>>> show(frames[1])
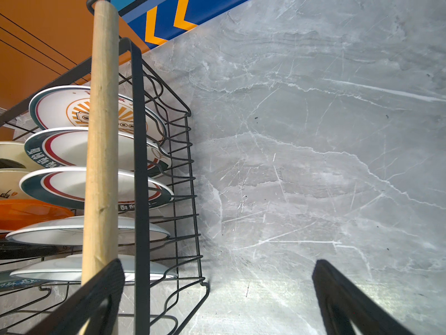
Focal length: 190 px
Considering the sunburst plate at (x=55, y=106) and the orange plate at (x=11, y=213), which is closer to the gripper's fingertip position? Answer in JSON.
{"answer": "sunburst plate"}
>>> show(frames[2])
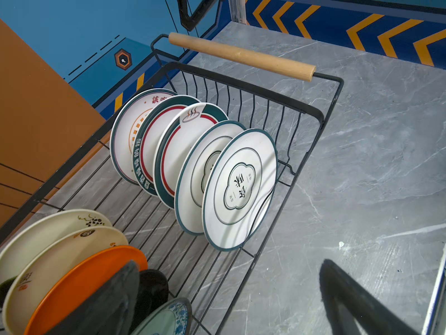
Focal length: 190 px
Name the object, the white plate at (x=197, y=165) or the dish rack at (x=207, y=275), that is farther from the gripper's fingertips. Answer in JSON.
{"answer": "dish rack"}
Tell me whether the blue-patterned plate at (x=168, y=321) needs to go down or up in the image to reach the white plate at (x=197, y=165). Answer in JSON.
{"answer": "up"}
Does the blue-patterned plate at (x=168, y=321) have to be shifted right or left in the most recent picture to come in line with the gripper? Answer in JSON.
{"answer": "right"}
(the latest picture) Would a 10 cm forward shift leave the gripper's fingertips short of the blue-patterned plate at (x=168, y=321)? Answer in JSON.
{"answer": false}
